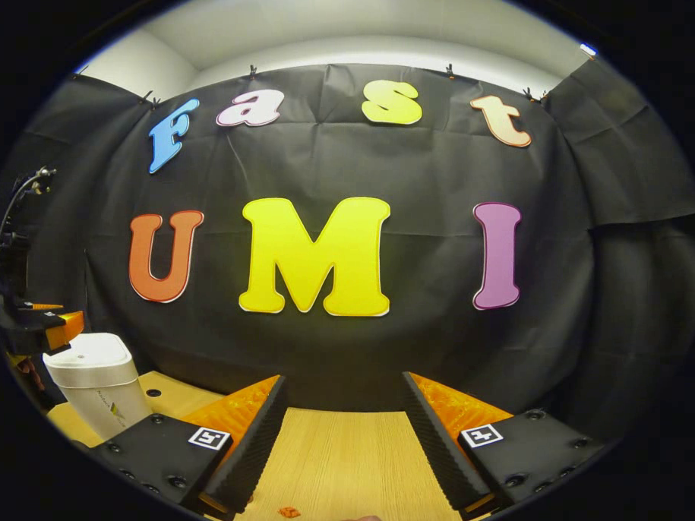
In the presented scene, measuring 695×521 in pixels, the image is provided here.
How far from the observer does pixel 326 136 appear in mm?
592

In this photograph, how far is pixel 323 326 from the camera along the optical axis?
53.8cm

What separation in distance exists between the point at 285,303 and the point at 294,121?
591mm

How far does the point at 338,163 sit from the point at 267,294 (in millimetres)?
405

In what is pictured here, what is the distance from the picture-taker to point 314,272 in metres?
0.541

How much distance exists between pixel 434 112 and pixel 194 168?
78.2cm

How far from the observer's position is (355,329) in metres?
0.535

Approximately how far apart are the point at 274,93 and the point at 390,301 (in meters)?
0.846

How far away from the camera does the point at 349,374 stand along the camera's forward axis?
0.550m

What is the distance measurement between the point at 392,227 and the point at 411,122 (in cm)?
39.9

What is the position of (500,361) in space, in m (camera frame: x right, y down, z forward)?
(0.442, 0.325, 0.540)

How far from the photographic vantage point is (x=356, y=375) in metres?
0.550

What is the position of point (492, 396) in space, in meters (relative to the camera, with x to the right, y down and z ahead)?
(0.458, 0.477, 0.549)

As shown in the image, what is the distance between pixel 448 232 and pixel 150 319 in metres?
0.886

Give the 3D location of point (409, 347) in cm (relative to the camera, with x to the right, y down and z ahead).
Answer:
(14.8, 23.5, 53.5)

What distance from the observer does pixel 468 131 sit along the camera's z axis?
60.0cm

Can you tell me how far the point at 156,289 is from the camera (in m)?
0.555

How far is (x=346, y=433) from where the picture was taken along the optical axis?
48.1 cm
